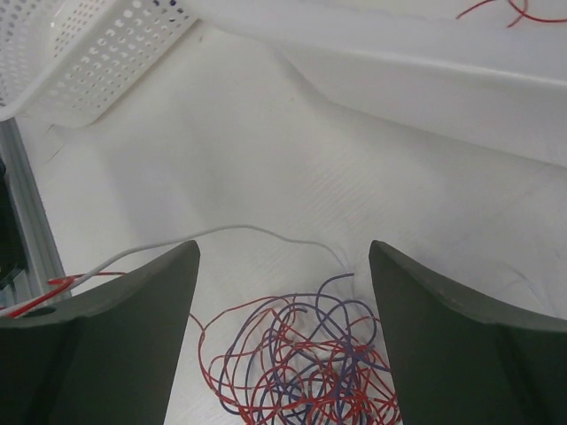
Does the surface at (249,134) lie beyond 20 cm of the camera? Yes or no?
Yes.

distance from camera to the surface at (203,206)? (Unit: cm)
31.0 cm.

Camera-wise, the surface at (191,55) or the surface at (418,167), which is closer?
The surface at (418,167).

Estimate how far from the lens the surface at (253,144) is. (Unit: cm)
30.0 cm.

Please estimate how far the surface at (249,134) lies from the surface at (203,206). (Unit: cm)
7.6 cm.

